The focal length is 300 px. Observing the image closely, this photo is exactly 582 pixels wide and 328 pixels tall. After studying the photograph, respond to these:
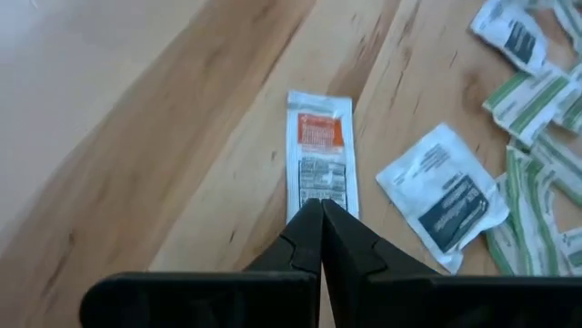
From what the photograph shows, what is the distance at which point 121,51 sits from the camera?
118 millimetres

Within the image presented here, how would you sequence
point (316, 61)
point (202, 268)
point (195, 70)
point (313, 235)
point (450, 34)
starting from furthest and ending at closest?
point (450, 34) > point (316, 61) > point (195, 70) > point (202, 268) > point (313, 235)

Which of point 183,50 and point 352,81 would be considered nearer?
point 183,50

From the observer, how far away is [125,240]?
97 mm

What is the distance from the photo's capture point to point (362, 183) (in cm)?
13.2

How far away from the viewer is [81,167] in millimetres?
100

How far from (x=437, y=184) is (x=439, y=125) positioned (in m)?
0.037

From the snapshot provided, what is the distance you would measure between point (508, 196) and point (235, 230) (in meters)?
0.143

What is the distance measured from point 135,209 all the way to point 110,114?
37 millimetres

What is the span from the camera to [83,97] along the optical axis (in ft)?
0.353

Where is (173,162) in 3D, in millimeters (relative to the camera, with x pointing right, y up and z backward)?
(-45, 1, -110)

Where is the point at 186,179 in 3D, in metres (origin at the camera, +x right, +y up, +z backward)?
(-0.039, -0.005, -0.110)

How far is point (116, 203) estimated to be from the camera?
100 millimetres

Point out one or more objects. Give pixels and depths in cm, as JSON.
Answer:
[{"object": "orange panel", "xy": [319, 129], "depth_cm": 13.4}]

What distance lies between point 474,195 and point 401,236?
4.5cm

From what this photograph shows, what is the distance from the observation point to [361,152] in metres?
0.137

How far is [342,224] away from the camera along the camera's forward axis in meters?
0.083

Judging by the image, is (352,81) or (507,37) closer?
(352,81)
